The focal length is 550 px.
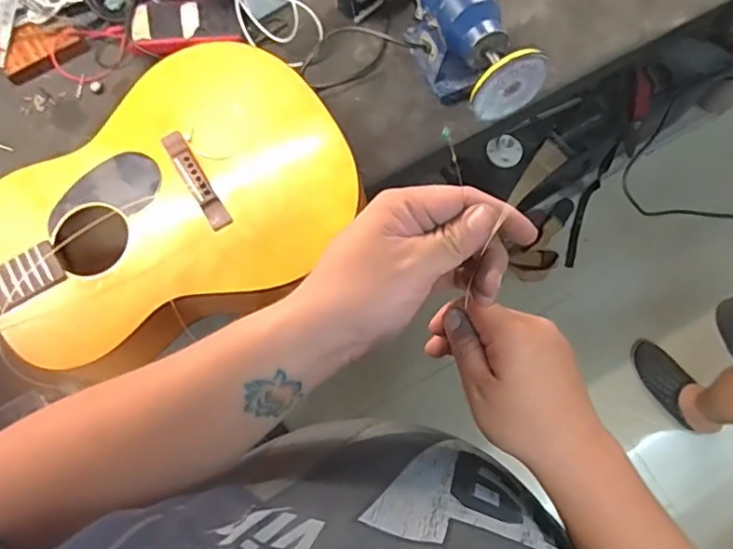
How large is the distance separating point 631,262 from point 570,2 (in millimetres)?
770

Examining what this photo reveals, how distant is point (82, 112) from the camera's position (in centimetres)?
92.6

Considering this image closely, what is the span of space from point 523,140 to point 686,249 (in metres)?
0.529

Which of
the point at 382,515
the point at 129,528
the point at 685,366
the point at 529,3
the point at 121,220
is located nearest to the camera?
the point at 129,528

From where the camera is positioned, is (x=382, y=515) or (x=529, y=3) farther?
(x=529, y=3)

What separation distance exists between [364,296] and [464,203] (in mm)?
80

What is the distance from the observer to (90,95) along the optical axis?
92.6cm

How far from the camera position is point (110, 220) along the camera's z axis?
71.1 centimetres

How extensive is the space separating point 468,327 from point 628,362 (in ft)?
4.120

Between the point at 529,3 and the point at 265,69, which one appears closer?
the point at 265,69

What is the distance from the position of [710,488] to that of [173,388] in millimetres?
1517

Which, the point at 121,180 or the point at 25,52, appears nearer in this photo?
the point at 121,180

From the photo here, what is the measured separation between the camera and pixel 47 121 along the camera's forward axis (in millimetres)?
917

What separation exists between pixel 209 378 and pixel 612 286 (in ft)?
4.479

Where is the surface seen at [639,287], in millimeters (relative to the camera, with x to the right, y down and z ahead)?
(747, 35, 1416)

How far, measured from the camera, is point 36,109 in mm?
917

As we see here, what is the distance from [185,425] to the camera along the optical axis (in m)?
0.334

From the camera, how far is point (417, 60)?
871 mm

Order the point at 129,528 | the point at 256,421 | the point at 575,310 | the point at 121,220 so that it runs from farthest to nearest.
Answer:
1. the point at 575,310
2. the point at 121,220
3. the point at 256,421
4. the point at 129,528

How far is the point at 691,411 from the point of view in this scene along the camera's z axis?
4.433 ft

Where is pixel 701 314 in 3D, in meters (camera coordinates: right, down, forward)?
(0.862, 0.101, 1.310)

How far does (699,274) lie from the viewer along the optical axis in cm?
131.5

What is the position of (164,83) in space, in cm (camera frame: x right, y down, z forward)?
(-26.0, -25.0, 77.6)
